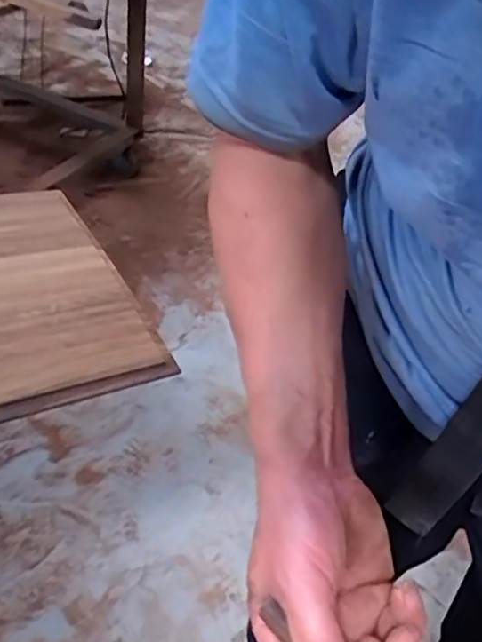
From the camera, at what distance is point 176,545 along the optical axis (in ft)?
3.85

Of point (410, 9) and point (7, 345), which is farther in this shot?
point (7, 345)

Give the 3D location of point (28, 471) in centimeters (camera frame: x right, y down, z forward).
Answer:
(-42.4, 29.8, 123.0)

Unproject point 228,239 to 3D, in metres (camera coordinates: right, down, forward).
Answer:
(-0.008, -0.052, 0.386)

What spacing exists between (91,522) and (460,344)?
38.31 inches

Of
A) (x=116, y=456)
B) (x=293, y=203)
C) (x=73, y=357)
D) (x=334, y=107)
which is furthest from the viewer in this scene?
(x=116, y=456)

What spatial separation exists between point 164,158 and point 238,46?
1917 mm

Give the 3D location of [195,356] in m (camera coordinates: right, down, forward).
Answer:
(-0.114, 0.087, 1.533)

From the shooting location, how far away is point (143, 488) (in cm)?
124.2

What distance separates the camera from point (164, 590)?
111.1cm

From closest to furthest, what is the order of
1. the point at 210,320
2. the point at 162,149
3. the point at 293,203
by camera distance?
the point at 293,203, the point at 210,320, the point at 162,149

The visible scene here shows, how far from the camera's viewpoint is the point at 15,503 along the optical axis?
1.18 meters

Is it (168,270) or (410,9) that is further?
(168,270)

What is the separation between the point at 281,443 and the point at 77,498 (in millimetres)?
959

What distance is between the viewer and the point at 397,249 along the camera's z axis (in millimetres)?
397

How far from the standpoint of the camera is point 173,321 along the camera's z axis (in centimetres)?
160.8

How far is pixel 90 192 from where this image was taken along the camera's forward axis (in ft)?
5.97

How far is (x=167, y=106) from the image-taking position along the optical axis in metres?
2.40

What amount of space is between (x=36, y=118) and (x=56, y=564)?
161.6 cm

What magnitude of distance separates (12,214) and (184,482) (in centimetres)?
79.9

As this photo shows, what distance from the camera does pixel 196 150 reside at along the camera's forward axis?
7.272ft

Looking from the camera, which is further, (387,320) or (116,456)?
(116,456)

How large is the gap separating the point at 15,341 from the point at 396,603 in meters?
0.33
